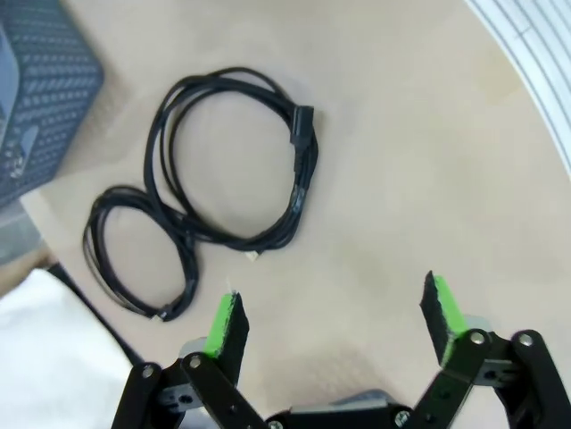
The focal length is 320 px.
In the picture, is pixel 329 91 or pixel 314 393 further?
pixel 314 393

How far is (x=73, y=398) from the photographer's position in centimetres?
33.6

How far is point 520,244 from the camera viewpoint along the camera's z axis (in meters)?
0.26

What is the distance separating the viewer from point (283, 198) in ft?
0.98

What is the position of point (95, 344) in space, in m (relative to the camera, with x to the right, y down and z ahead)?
(-0.291, 0.189, 0.406)

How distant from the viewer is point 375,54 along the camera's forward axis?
23.8cm

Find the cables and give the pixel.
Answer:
(301, 171)

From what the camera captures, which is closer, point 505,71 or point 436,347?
point 436,347

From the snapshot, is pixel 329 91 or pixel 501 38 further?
pixel 501 38

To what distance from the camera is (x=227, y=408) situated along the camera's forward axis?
0.08m

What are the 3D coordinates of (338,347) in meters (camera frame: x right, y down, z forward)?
(0.059, 0.144, 0.345)

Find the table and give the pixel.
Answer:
[428, 134]

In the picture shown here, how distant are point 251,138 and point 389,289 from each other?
197mm

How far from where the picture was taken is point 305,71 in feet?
0.84

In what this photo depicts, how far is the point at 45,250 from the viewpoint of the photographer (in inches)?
18.02

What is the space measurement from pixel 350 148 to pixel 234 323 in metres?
0.19

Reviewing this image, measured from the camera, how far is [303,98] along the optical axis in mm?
265

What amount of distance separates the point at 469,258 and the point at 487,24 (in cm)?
21.9

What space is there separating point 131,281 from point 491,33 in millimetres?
484
